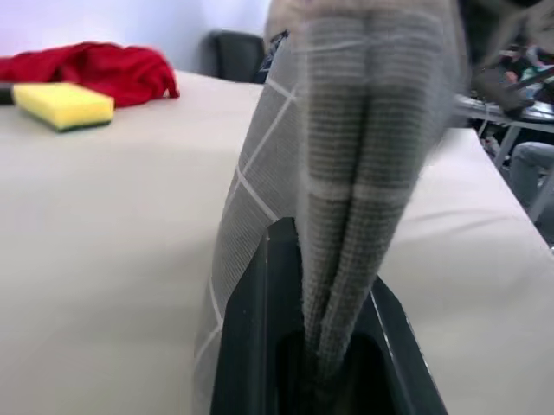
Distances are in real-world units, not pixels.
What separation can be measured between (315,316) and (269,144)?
0.205ft

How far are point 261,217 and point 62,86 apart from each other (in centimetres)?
43.2

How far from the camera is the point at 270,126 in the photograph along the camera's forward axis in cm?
10.7

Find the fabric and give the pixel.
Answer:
(363,174)

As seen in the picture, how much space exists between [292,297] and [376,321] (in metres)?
0.015

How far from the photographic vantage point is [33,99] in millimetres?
375

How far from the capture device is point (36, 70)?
49.3 centimetres

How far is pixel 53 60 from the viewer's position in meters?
0.489

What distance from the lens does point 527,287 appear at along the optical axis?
23.8cm

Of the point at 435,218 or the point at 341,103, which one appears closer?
the point at 341,103

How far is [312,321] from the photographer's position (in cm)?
5.8

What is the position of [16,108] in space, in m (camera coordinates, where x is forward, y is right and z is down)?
(0.418, -0.321, -0.126)

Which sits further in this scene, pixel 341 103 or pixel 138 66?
pixel 138 66

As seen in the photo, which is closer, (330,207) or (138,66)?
(330,207)

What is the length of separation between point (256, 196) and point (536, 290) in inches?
9.27

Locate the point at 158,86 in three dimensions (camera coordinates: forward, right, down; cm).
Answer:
(52.6, -18.1, -19.0)

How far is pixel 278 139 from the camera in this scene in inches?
4.10

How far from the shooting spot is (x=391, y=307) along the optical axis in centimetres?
6.5
